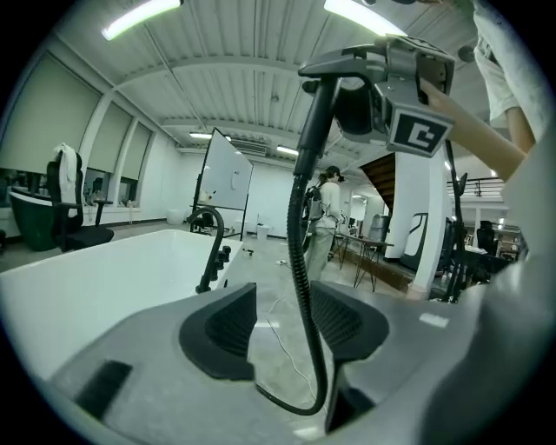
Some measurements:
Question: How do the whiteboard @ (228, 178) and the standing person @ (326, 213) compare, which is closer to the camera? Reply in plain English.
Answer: From the camera's viewpoint, the closer of the whiteboard @ (228, 178) and the standing person @ (326, 213) is the standing person.

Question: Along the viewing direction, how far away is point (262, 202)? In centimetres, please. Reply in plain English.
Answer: The camera is separated from point (262, 202) by 443.7cm.

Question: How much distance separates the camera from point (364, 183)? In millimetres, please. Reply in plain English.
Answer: From where the picture was taken, point (364, 183) is about 4587mm away.

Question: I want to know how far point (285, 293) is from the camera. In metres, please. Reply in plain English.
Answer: In camera coordinates, point (285, 293) has a depth of 1.412m.

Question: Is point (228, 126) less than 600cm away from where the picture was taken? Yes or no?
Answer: yes

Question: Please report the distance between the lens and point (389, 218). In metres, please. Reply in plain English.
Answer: The depth of point (389, 218) is 3.332m.

